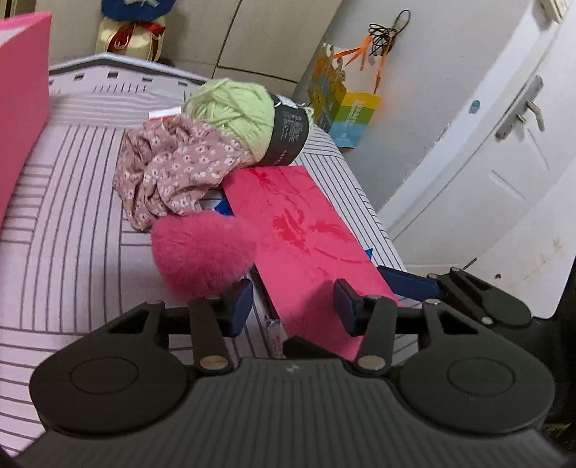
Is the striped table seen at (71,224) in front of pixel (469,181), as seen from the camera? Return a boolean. True
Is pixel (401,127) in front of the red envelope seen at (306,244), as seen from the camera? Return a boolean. False
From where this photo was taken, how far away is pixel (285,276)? ~16.8 centimetres
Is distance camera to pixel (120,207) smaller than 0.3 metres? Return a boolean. True
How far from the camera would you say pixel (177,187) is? ~14.4 centimetres
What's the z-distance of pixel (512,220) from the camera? ~96.7 centimetres
